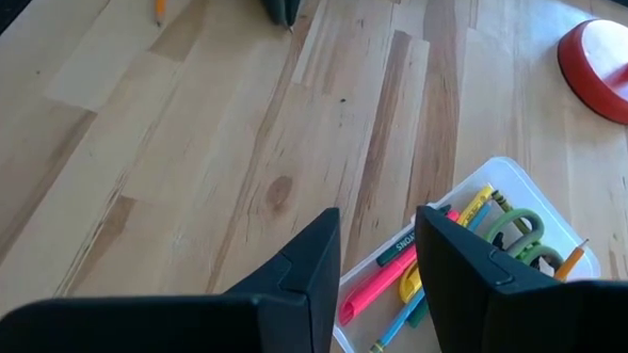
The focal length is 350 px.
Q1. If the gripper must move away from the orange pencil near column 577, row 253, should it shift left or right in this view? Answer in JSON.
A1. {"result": "left"}

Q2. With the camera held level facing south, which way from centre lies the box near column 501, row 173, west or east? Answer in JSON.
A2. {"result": "west"}

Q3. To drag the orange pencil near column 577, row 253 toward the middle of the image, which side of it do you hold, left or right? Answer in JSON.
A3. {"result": "left"}

